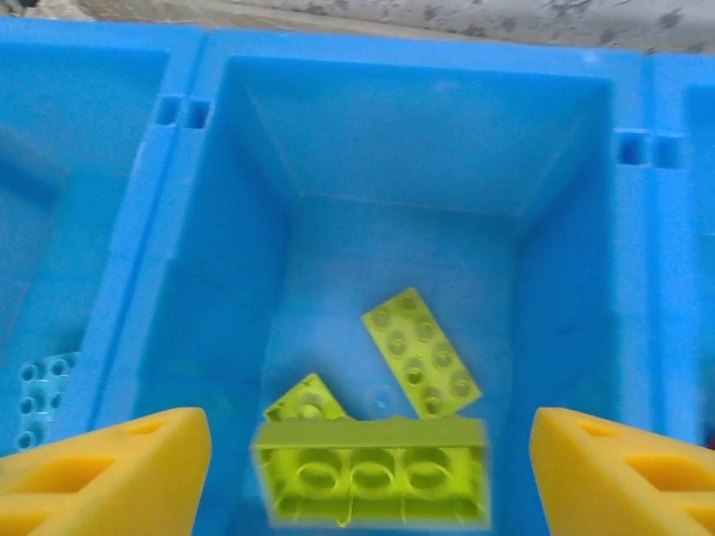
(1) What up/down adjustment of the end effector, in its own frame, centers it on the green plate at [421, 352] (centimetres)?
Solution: In the gripper's own frame, the vertical correction needed to align with the green plate at [421, 352] is 6 centimeters down.
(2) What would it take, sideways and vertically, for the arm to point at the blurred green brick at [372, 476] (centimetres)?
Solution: Go 0 centimeters to the right and 2 centimeters down.
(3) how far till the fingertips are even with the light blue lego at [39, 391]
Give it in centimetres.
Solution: About 10 centimeters.
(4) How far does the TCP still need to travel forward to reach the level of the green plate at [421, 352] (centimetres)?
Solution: 11 centimeters in the pointing direction.
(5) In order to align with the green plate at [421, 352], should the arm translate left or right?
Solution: Hmm, right.
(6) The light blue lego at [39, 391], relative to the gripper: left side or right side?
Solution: Looks like left.
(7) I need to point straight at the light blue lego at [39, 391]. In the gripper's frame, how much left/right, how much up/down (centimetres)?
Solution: To center the light blue lego at [39, 391] on the tool axis, the gripper moves 17 centimeters to the left and 8 centimeters down.
